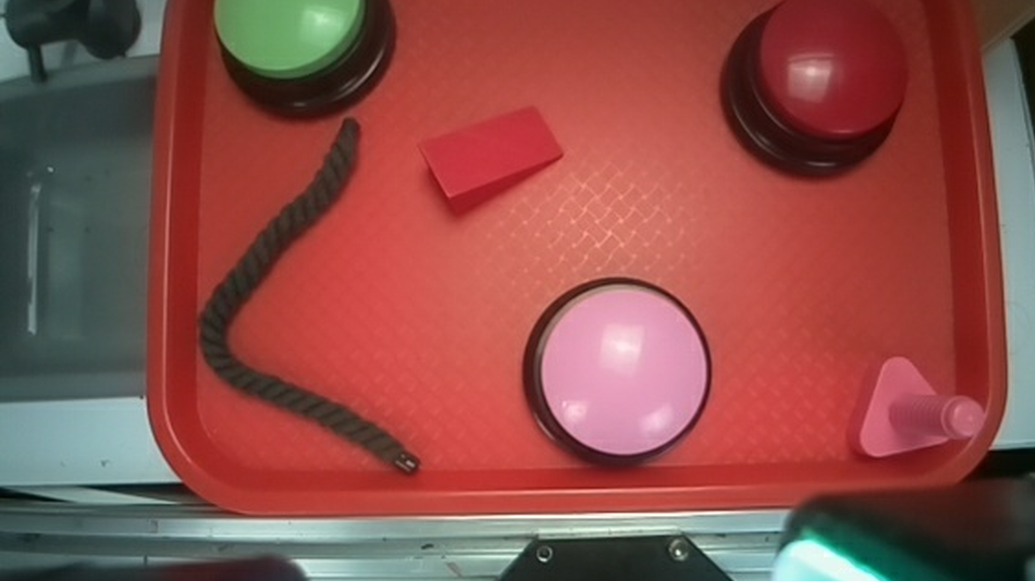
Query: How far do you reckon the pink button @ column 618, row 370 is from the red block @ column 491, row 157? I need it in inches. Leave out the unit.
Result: 4.6
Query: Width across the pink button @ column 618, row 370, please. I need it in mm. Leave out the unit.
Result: 80
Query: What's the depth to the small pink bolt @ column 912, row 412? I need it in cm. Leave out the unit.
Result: 26.9
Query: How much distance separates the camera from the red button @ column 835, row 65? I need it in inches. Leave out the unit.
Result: 10.5
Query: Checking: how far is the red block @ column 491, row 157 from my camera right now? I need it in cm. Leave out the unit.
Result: 27.9
